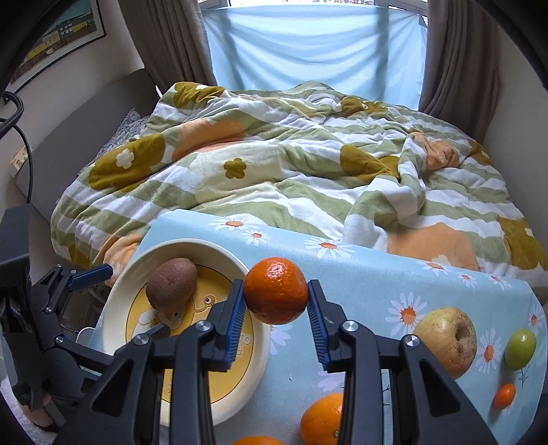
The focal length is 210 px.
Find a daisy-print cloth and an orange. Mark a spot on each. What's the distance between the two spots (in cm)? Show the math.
Daisy-print cloth: pixel (385, 291), depth ~ 19.6 cm
Orange: pixel (274, 284), depth ~ 10.2 cm
Gap across the image ~ 12.3 cm
Depth gap = 19.6 - 10.2 = 9.4 cm
Total distance = sqrt(gap across the image**2 + depth gap**2) = sqrt(12.3**2 + 9.4**2) = 15.5 cm
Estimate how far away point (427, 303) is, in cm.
17.7
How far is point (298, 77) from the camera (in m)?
1.028
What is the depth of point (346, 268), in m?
0.217
